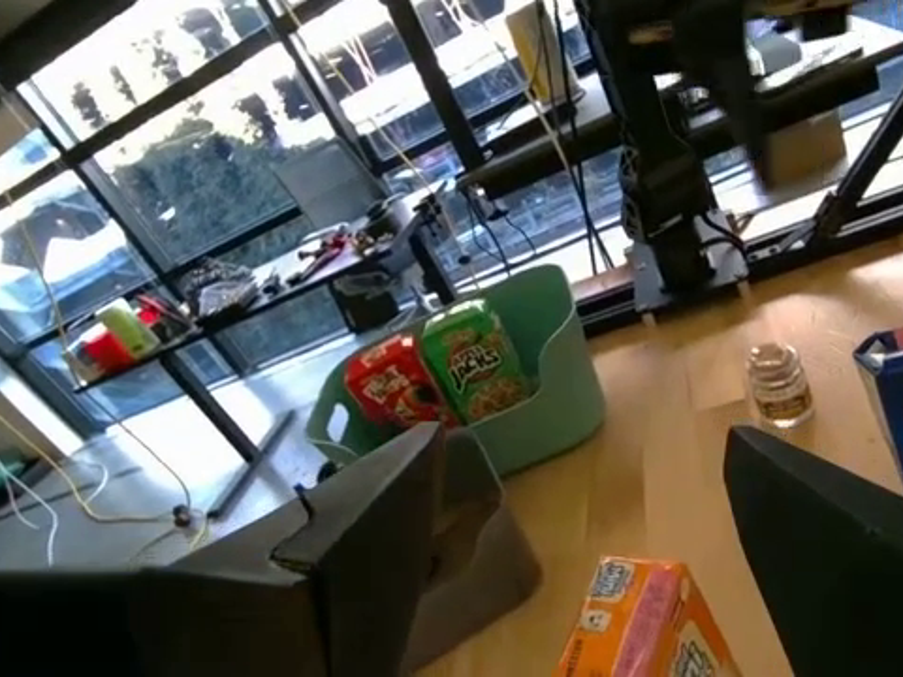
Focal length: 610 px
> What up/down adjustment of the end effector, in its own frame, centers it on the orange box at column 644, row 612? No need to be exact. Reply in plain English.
For the arm to point straight at the orange box at column 644, row 612, its up/down shift in the gripper frame is 0.13 m down.
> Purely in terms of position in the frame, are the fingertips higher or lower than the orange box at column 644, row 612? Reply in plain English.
In the frame, the fingertips appear higher than the orange box at column 644, row 612.
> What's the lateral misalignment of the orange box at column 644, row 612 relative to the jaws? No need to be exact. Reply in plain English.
Seen from the wrist camera, the orange box at column 644, row 612 is offset from the fingertips by 0.04 m right.
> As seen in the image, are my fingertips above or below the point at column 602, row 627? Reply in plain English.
In the image, the fingertips are above the point at column 602, row 627.
